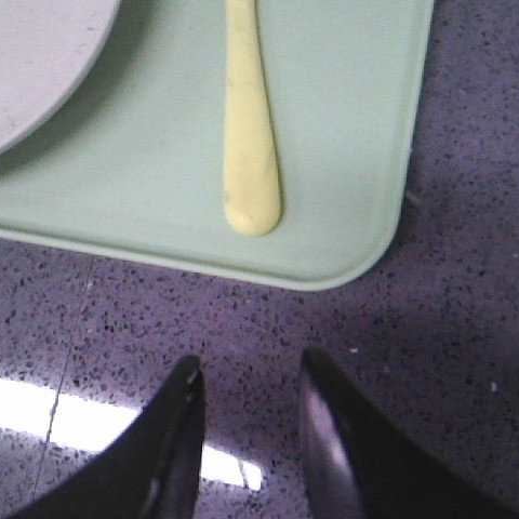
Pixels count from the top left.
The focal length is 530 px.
How far apart are the jaw tips and the tray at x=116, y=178? Reply in plain English.
My estimate: 13.4cm.

